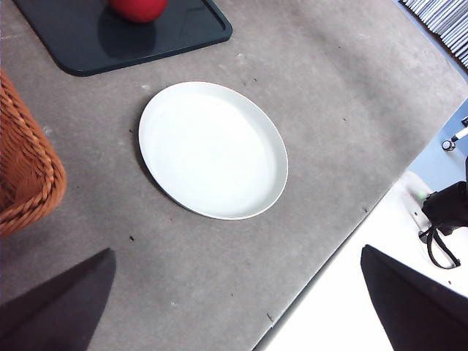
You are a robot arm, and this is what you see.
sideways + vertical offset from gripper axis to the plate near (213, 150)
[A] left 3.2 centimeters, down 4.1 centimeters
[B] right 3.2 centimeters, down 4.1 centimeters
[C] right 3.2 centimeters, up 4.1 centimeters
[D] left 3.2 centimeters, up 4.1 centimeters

A

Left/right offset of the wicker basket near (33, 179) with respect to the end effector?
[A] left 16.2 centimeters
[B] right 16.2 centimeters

A

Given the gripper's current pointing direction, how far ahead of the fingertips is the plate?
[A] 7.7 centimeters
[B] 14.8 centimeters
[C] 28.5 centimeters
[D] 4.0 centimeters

C

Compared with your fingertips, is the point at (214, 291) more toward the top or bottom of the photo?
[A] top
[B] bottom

B

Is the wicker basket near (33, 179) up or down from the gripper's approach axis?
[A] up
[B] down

B

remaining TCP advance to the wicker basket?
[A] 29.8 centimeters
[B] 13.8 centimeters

B

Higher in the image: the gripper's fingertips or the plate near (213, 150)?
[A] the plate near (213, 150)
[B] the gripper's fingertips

A

